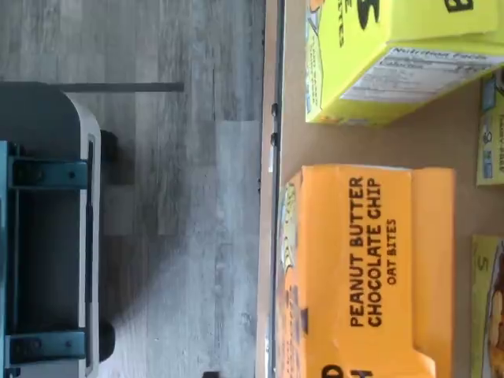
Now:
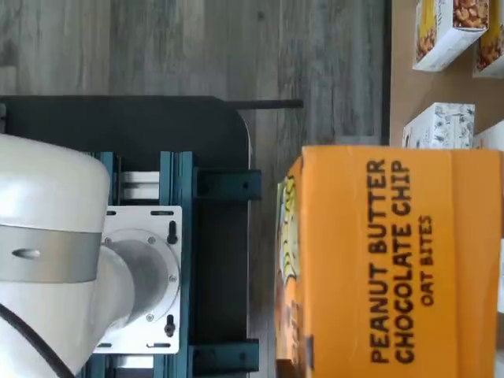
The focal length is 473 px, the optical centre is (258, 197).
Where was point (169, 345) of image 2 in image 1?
out of view
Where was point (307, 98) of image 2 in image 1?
[188, 81]
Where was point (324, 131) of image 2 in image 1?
[206, 115]
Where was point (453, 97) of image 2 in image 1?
hidden
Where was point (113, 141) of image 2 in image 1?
out of view
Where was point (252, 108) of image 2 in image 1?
[131, 91]
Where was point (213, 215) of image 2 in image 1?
[44, 204]
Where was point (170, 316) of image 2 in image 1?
out of view
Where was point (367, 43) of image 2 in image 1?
[248, 26]
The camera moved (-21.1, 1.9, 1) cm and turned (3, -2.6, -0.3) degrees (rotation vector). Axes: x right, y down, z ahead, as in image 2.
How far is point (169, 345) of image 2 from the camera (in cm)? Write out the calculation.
In image 1: out of view, so can't triangulate
Depth ≈ 60.9 cm
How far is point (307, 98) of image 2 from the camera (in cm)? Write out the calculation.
In image 1: (188, 81)
Lens distortion: small
Without the rotation = (188, 81) rotated by (-3, 2.6, 0.3) degrees = (211, 107)
Parallax in x = 211 - 307 = -96 px
Pixels from centre = 211 - 258 = -47 px
Depth = (focal length × move right - pixels from centre × move ahead) / parallax = (473 × (-21.1) - (-47) × 1) / (-96) = (-9980.3 - (-47)) / (-96) = -9933.3 / (-96) = 103.5 cm
